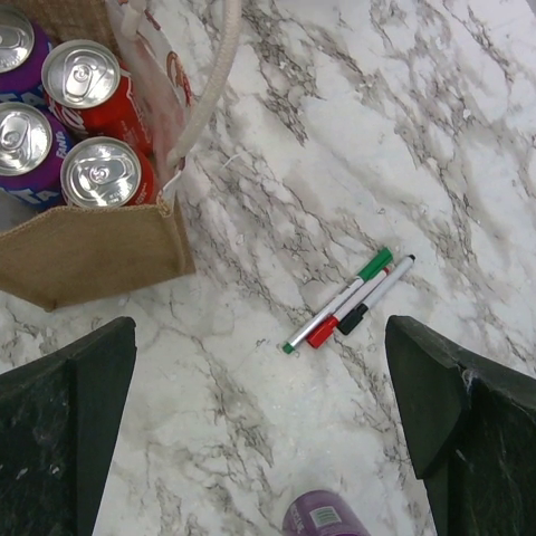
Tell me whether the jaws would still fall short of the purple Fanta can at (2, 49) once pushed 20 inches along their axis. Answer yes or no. no
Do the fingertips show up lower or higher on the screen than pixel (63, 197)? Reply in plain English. In the 2D image, the fingertips appear lower than pixel (63, 197).
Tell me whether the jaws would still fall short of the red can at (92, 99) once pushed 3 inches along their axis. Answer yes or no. yes
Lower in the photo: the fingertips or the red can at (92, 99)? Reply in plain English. The fingertips are lower in the photo.
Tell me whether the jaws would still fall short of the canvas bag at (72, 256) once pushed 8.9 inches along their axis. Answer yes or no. no
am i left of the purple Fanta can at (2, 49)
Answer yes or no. no
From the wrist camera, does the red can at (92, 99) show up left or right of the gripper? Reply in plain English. The lateral correction needed for the red can at (92, 99) is to the left.
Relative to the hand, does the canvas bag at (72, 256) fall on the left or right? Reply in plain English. The canvas bag at (72, 256) lies to the gripper's left.
